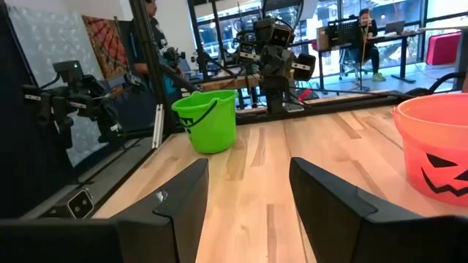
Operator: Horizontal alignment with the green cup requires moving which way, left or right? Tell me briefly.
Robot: Looks like left.
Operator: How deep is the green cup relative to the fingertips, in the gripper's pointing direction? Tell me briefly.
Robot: 417 millimetres along the approach axis.
